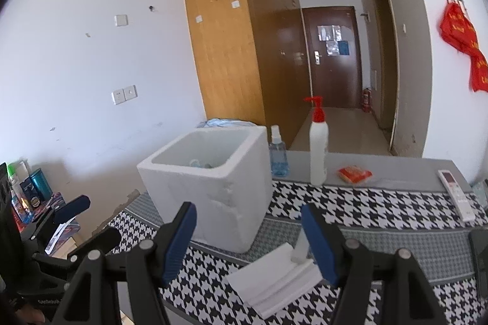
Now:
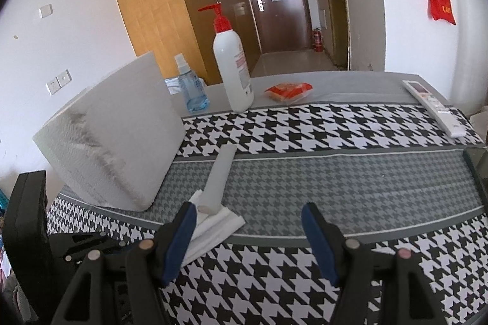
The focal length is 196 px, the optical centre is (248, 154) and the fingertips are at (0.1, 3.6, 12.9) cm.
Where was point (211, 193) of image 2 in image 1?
[300, 250]
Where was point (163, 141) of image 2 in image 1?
[263, 202]
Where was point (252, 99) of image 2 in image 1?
[326, 176]
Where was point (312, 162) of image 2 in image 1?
[367, 236]
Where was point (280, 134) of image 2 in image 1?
[347, 211]
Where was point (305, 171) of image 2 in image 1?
[362, 241]
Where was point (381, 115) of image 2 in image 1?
[416, 202]
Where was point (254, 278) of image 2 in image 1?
[322, 319]
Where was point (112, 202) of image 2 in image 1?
[213, 242]
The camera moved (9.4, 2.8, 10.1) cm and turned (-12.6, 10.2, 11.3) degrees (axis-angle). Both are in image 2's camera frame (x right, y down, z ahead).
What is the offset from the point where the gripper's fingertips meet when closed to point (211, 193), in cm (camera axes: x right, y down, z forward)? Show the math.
Match in image 1: (300, 250)
Lens distortion: too large to triangulate
Estimated depth ≈ 21.0 cm
Right of the camera ≈ -4.1 cm
Down from the camera ≈ 4.4 cm
From the fingertips = (right, down, depth) − fingertips = (-4.1, 4.4, 21.0) − (0.1, 3.6, 12.9) = (-4.2, 0.8, 8.1) cm
Between the fingers? no
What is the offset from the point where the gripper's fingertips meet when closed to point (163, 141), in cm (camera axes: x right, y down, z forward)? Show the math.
Match in image 1: (263, 202)
Lens distortion: too large to triangulate
Estimated depth ≈ 26.0 cm
Right of the camera ≈ -12.1 cm
Down from the camera ≈ -1.9 cm
From the fingertips = (right, down, depth) − fingertips = (-12.1, -1.9, 26.0) − (0.1, 3.6, 12.9) = (-12.2, -5.5, 13.1) cm
Between the fingers? no
